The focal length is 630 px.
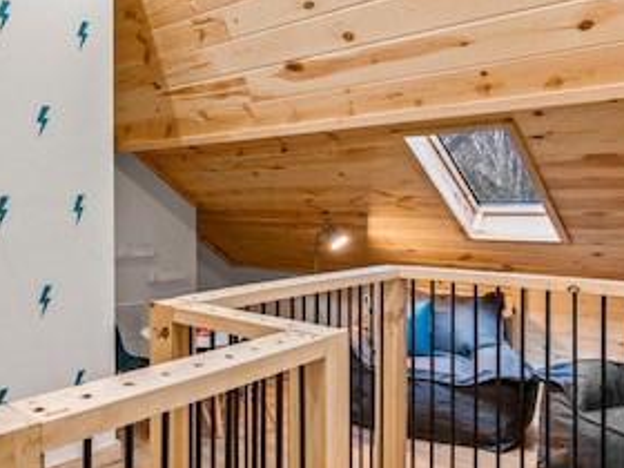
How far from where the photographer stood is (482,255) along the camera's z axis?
3912mm

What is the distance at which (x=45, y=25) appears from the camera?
8.30 ft

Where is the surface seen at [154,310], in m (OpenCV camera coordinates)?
(-0.37, 0.18, 1.44)

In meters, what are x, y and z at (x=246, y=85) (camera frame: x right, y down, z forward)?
(-0.33, -0.70, 3.00)

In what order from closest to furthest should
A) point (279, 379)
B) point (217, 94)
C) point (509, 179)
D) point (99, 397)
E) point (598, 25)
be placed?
point (99, 397) < point (279, 379) < point (598, 25) < point (217, 94) < point (509, 179)

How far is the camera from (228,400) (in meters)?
1.27

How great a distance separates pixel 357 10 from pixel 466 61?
1.43 feet

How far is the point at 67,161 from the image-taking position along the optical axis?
2658 mm

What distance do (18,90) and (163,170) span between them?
184 centimetres

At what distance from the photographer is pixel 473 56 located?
2450mm

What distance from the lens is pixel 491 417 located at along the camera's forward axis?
3514 millimetres

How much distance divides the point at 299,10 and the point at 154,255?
230cm

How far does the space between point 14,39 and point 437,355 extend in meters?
2.89

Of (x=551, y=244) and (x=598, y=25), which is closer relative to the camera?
(x=598, y=25)

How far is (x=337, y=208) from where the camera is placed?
3.99 metres

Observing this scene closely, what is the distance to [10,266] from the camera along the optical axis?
2419mm

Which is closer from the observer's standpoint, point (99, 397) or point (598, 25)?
point (99, 397)

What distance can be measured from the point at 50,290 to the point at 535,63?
205cm

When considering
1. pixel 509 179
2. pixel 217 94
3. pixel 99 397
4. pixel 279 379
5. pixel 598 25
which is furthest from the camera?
pixel 509 179

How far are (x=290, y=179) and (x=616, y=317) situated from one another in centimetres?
186

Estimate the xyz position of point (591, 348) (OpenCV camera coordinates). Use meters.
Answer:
(1.45, 0.62, 3.99)

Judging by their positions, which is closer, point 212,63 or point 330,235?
point 212,63

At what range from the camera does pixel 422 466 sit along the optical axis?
11.0 ft
